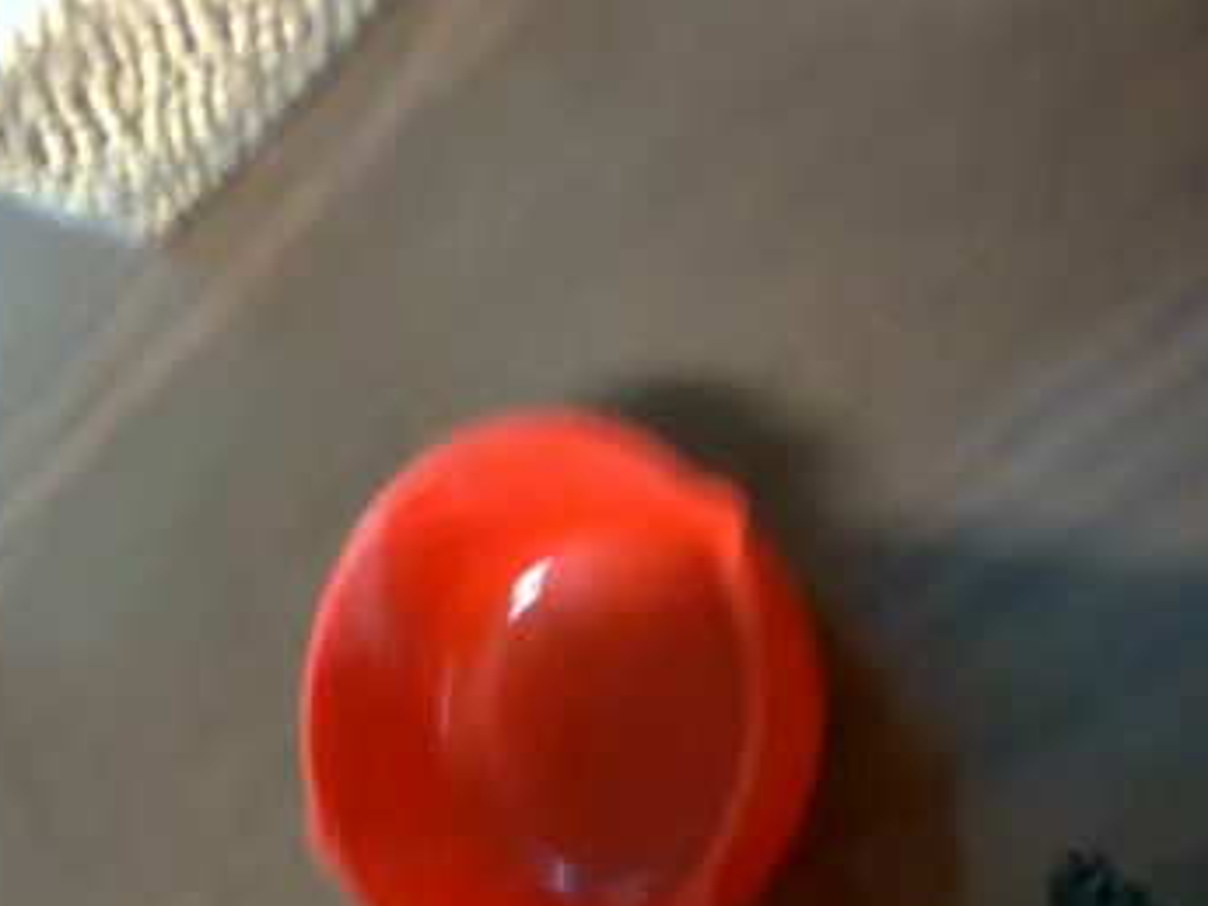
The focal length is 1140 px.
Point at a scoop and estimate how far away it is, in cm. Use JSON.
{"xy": [565, 690], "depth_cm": 15.7}
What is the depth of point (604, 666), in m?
0.154
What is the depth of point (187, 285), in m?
0.270
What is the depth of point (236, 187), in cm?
26.7
